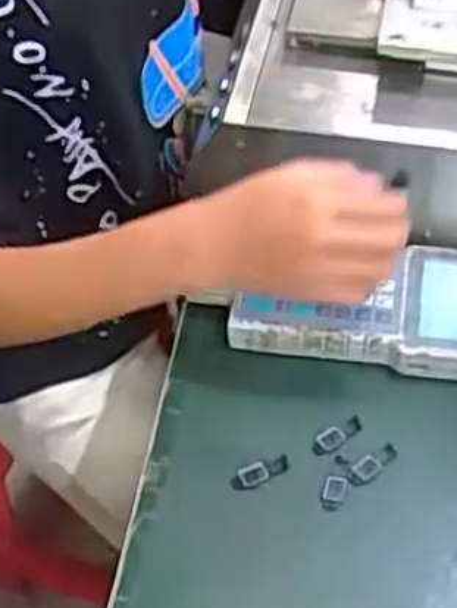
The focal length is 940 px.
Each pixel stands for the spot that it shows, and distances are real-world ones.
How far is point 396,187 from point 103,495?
0.411 metres

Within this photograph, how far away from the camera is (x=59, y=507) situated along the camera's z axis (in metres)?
1.214

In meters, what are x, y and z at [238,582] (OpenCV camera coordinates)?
(0.006, 0.173, 0.569)

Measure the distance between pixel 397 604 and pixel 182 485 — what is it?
161 mm

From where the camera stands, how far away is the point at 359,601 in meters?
0.553

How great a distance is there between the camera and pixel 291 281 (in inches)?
23.76

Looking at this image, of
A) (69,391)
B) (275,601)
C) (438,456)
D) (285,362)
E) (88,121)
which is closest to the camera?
(275,601)

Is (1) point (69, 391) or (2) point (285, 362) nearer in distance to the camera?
(2) point (285, 362)

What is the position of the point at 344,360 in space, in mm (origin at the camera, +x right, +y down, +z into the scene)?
(84, 41, 674)

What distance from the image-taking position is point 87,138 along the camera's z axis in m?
0.784

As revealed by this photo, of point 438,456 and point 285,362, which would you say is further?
point 285,362

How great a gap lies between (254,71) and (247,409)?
0.255m

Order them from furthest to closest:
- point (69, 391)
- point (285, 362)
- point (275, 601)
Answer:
point (69, 391)
point (285, 362)
point (275, 601)

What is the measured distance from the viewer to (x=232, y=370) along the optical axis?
2.247 feet

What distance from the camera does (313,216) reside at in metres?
0.589

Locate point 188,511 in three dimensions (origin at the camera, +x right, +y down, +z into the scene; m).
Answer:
(-0.026, 0.135, 0.602)

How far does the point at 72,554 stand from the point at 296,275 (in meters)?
0.733

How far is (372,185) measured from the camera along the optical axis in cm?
60.7

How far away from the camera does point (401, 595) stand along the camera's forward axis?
1.819 feet

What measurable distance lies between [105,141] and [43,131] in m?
0.054

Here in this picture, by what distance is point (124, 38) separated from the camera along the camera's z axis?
2.442ft

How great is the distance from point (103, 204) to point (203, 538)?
1.151 ft

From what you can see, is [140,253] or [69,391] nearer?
[140,253]
